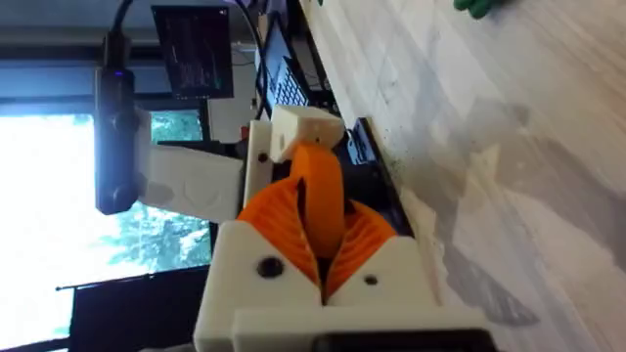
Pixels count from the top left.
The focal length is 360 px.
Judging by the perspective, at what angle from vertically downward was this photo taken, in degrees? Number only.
75
